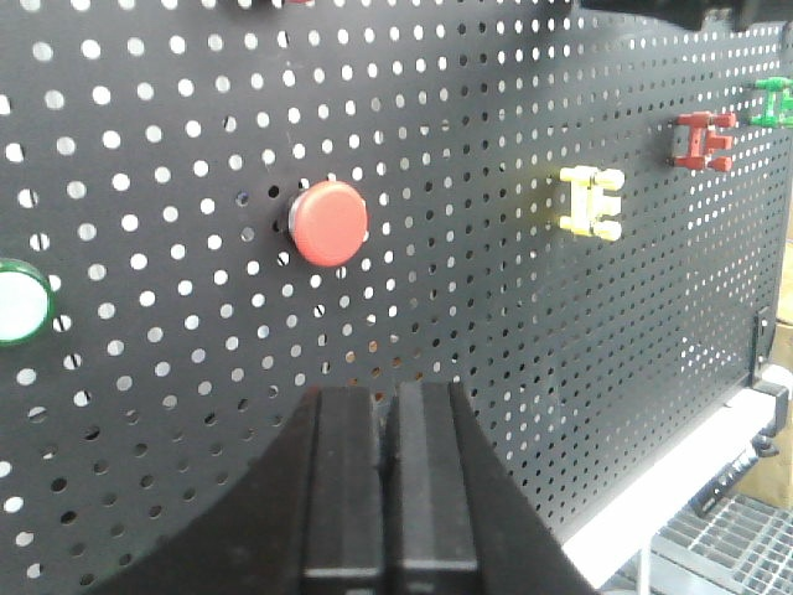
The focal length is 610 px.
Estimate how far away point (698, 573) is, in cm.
125.8
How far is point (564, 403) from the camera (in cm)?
46.8
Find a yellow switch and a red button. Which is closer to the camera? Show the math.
Yellow switch: at (590, 205), depth ≈ 38.1 cm
Red button: at (328, 220), depth ≈ 26.9 cm
Compare the depths: 26.9 < 38.1
Answer: red button
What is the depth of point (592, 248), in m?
0.45
